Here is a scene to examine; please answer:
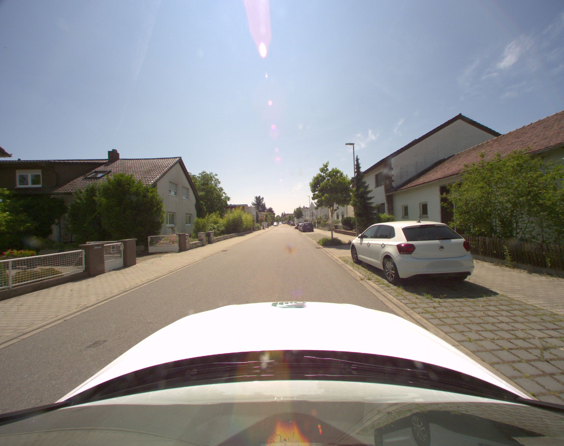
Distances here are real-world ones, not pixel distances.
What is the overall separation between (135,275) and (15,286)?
2366 mm

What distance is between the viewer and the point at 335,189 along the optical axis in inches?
551

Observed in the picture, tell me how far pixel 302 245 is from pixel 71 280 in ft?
33.5

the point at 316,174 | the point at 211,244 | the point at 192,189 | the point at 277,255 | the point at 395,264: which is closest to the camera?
the point at 395,264

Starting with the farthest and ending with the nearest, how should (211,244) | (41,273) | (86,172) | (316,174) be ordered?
(86,172)
(211,244)
(316,174)
(41,273)

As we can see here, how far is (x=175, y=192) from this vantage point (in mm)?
20985

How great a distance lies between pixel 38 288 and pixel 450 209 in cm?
1320

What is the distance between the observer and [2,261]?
18.8ft

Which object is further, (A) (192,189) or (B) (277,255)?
(A) (192,189)

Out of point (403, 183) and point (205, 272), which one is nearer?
point (205, 272)

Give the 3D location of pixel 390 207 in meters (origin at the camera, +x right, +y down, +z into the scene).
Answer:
(8.87, -1.20, 17.89)

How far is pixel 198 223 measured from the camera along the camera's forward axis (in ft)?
70.6

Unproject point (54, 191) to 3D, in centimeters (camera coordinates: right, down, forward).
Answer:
(-1656, -214, 1509)

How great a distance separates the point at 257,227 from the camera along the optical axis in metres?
47.4

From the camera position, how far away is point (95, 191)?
1299cm

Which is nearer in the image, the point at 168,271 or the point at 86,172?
the point at 168,271

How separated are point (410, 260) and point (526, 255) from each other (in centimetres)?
373

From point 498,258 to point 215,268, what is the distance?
29.2 feet

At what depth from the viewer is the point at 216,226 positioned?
79.3 ft

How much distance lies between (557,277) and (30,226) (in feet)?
77.7

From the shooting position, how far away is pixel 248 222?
33951mm

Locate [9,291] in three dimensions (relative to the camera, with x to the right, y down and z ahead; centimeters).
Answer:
(-630, 157, 480)

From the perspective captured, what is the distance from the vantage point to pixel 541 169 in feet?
21.2
